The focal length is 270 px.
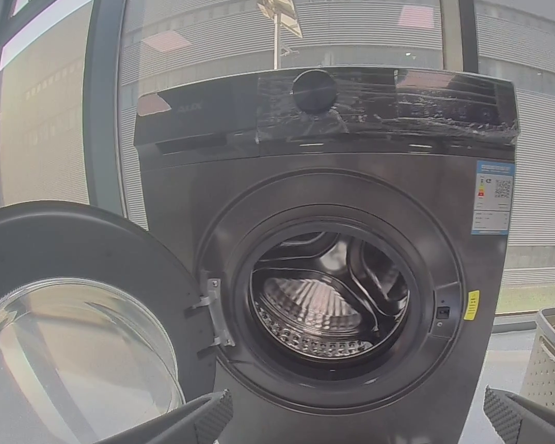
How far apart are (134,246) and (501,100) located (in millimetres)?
529

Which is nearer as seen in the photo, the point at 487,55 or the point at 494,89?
the point at 494,89

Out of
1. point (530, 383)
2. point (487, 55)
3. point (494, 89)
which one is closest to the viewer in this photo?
point (494, 89)

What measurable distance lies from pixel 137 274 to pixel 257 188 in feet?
0.649

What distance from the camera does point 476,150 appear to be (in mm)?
297

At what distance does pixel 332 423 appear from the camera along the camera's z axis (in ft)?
1.449

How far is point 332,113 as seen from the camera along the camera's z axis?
337 mm

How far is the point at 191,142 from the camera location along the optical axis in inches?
15.67

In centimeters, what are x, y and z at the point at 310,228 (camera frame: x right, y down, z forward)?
(4.6, 0.9, 38.4)

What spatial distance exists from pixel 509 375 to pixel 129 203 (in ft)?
5.768

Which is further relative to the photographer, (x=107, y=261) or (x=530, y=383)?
(x=530, y=383)

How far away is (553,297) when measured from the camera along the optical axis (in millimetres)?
812

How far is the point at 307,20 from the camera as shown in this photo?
92.3 centimetres

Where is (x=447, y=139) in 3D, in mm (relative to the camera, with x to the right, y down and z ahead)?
(217, -117, 304)

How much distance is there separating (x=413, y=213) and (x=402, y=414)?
40.2 centimetres

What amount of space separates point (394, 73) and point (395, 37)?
78.0 centimetres

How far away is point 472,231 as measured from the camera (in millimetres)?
318

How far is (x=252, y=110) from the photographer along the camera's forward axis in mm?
365

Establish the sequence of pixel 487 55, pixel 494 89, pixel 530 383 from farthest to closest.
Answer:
pixel 487 55, pixel 530 383, pixel 494 89

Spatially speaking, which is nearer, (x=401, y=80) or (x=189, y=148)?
(x=401, y=80)

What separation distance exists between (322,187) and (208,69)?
3.185 ft

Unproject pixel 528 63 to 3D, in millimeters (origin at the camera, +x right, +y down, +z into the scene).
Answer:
(941, -705, 703)

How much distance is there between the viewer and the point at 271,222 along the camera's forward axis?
0.398 metres
